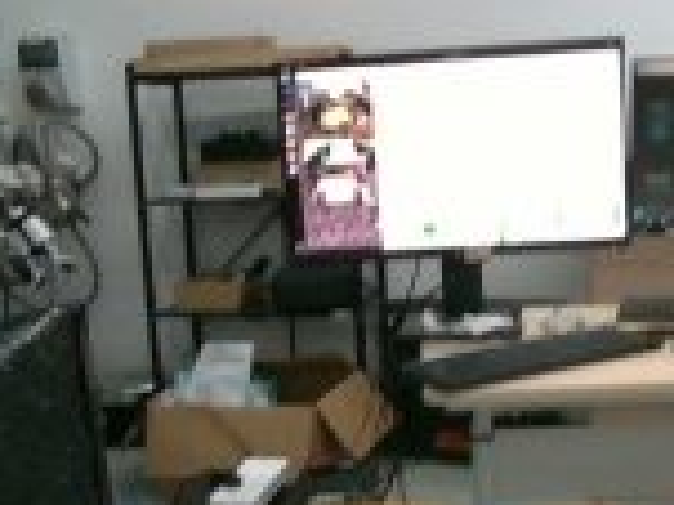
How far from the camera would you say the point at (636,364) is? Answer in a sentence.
Seen from the camera, the point at (636,364) lies at a depth of 1.47 metres.

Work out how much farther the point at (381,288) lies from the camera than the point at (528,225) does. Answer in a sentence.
Compared with the point at (528,225), the point at (381,288) is farther from the lens by 1.43 metres.

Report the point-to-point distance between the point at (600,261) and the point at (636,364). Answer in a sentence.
The direct distance between the point at (600,261) and the point at (636,364) works out to 1.02 metres.

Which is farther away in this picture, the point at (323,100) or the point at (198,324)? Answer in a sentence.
Comparing the point at (323,100) with the point at (198,324), the object at greater depth is the point at (198,324).

